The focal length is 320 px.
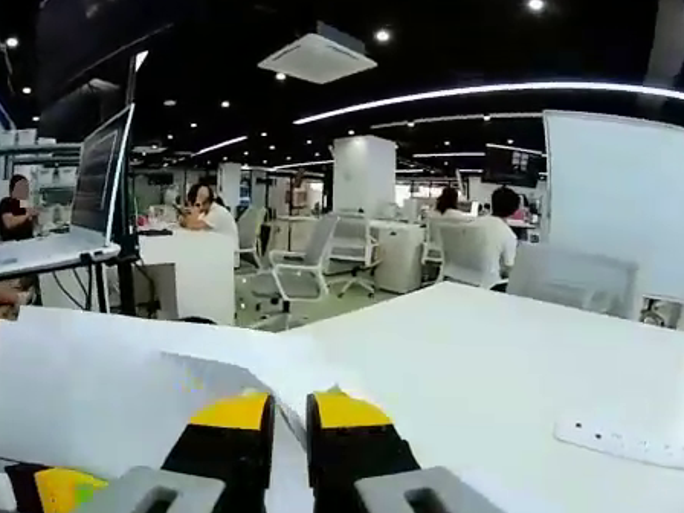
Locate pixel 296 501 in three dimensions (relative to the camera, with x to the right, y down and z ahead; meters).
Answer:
(-0.026, 0.194, 0.199)

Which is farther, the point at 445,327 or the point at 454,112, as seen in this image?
the point at 454,112

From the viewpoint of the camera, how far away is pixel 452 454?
0.858ft

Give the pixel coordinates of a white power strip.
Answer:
(640,442)

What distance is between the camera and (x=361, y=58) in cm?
284.3

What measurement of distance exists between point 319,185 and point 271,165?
0.935 metres

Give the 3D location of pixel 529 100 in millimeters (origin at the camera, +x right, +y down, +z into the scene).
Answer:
(2909, -2261, 3818)

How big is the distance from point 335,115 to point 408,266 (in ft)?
8.902

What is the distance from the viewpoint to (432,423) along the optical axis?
0.314 m

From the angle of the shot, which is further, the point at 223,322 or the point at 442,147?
the point at 442,147

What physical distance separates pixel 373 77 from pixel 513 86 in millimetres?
1904

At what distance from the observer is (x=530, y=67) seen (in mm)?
2968

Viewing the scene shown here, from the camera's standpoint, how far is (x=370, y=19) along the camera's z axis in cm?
255.7

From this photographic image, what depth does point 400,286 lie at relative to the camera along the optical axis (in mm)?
3774

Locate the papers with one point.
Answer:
(106,376)

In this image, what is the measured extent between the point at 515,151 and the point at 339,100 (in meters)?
3.070

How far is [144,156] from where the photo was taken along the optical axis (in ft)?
15.732

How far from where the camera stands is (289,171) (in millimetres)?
5360

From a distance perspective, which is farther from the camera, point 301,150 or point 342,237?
point 301,150
